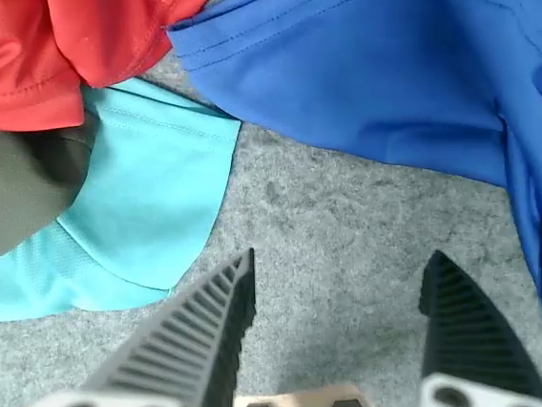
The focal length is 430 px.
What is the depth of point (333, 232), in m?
0.236
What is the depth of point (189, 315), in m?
0.096
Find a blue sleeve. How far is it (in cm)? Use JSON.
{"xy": [351, 86], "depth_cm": 21.7}
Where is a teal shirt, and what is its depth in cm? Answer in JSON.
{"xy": [132, 209], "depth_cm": 22.0}
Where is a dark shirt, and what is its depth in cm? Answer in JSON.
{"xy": [27, 192], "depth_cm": 18.3}
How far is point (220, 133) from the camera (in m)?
0.214
